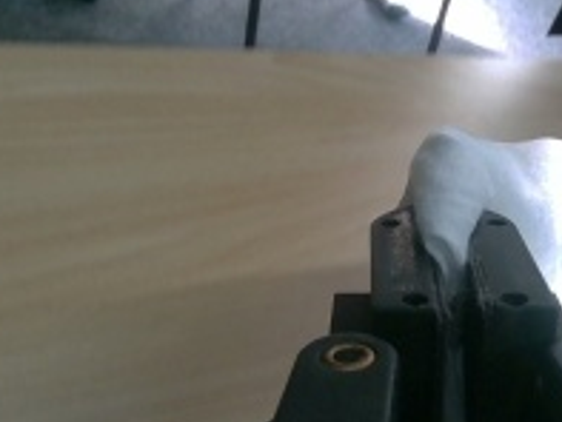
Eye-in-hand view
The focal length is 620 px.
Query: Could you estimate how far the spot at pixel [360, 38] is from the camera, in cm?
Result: about 154.3 centimetres
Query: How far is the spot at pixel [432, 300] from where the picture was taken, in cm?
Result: about 8.0 centimetres
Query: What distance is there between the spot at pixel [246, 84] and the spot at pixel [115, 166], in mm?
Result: about 87 millimetres
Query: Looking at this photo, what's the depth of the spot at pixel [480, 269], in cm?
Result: about 8.5 centimetres
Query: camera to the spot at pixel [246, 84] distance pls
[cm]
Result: about 31.5 centimetres
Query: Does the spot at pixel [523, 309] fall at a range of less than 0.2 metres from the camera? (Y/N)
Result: Y
